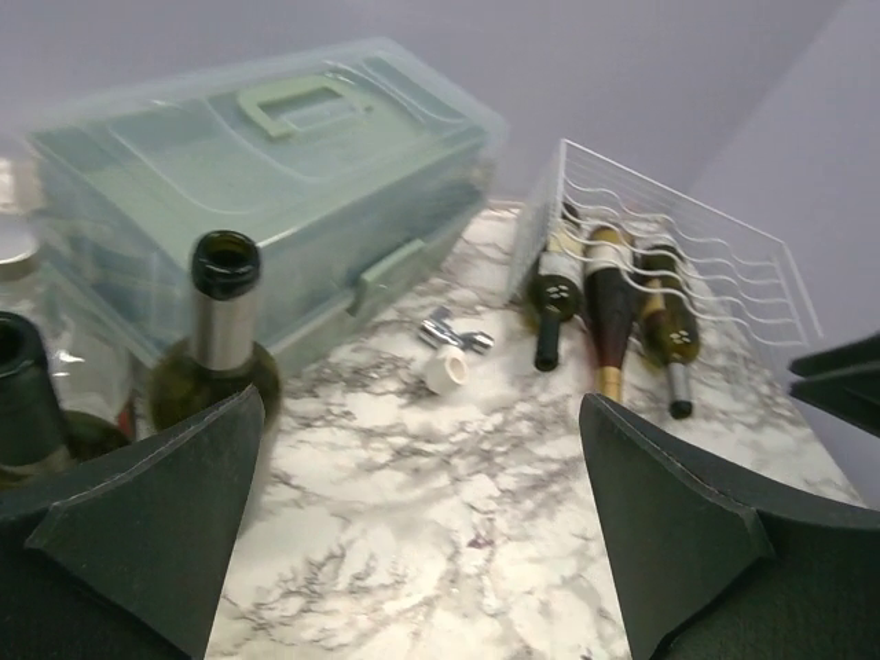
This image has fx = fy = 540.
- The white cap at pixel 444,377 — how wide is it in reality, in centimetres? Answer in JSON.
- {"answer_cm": 5.0}
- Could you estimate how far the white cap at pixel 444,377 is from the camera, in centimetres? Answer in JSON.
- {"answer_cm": 54.2}
